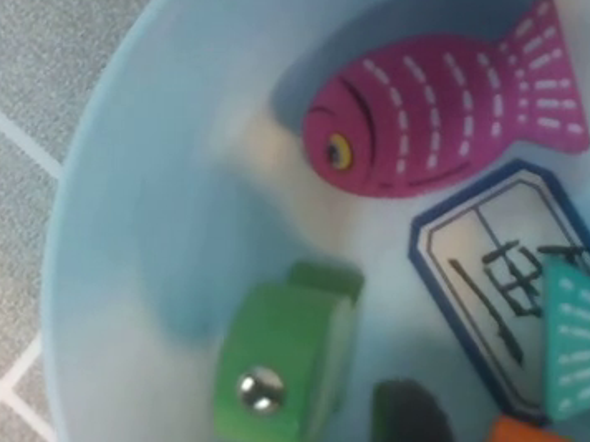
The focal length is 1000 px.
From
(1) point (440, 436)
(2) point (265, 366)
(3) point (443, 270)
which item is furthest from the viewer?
(3) point (443, 270)

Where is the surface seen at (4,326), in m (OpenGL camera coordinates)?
(-0.053, -0.019, -0.181)

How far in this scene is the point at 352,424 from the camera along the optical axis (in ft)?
0.533

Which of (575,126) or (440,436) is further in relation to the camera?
(575,126)

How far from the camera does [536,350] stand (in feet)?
0.521

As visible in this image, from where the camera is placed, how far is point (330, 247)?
0.162m

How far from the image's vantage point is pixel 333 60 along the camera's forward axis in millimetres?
154

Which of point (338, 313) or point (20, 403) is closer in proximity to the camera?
point (338, 313)

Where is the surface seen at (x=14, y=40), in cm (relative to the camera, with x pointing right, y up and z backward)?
(-5.0, 3.2, -17.6)

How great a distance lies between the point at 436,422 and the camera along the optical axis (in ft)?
0.331

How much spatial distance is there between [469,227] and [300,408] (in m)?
0.043

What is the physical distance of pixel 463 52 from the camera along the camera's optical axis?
152 millimetres

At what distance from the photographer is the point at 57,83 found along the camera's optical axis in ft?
0.574

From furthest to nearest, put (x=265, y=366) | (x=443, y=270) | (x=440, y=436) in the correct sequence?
1. (x=443, y=270)
2. (x=265, y=366)
3. (x=440, y=436)

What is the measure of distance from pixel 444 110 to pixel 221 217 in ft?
0.123

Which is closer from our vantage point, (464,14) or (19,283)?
(464,14)

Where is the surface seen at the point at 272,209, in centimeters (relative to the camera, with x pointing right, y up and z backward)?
(-0.4, 0.2, -15.8)

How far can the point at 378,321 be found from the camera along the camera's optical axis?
0.536 ft

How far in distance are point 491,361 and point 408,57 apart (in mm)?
50

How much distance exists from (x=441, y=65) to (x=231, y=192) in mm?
37

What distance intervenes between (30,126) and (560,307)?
0.310 feet

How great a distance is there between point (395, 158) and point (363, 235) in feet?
0.050

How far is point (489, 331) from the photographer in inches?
6.33
